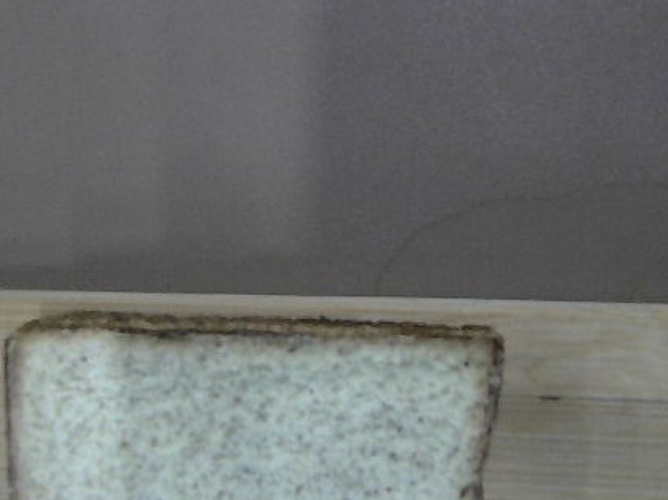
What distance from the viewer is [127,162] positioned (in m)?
0.199

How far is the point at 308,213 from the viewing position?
18.9 centimetres

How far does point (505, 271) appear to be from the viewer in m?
0.179

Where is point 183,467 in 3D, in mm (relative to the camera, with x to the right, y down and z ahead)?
(-33, 48, 170)

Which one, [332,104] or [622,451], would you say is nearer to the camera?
[622,451]

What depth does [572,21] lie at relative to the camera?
0.567ft

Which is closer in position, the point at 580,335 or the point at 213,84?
the point at 580,335

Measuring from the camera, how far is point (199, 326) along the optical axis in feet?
0.574

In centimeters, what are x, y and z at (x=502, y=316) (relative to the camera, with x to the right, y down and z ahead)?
(3.7, 1.5, 16.4)

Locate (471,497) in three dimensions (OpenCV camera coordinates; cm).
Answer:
(2.9, 5.3, 16.0)

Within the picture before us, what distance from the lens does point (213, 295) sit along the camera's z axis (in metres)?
0.188

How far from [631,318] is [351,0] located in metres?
0.101

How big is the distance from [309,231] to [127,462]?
0.068 metres

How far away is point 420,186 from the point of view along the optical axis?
0.183 meters

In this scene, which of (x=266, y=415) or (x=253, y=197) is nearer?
(x=266, y=415)

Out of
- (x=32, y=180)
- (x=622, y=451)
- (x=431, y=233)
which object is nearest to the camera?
(x=622, y=451)

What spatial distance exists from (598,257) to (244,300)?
8.6 centimetres

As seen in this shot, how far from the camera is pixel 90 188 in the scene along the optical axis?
0.661 feet

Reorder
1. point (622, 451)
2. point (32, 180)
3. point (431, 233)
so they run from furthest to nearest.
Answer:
1. point (32, 180)
2. point (431, 233)
3. point (622, 451)

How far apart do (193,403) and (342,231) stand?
0.177ft

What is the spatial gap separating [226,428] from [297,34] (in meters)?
0.098

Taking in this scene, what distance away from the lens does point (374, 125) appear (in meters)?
0.184

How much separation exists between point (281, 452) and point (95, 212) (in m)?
0.084
